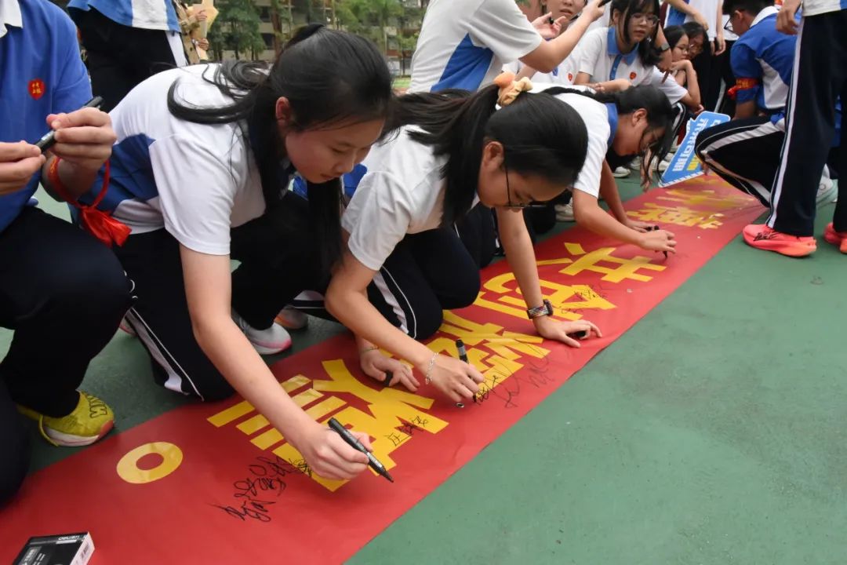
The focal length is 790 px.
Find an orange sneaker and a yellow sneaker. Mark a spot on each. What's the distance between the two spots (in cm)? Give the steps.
Orange sneaker: at (779, 242), depth ≈ 257.8 cm
Yellow sneaker: at (75, 423), depth ≈ 155.5 cm
Gap across the image ≈ 189.7 cm
Depth gap = 257.8 − 155.5 = 102.3 cm
Straight-line distance = √(gap across the image² + depth gap²) = √(189.7² + 102.3²) = 215.5 cm
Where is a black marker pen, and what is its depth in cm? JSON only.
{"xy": [52, 134], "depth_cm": 127.2}
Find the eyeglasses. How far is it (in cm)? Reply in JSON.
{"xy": [510, 194], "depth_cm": 159.2}
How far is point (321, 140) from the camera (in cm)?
134.3
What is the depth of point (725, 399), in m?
1.684
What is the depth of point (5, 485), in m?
1.365
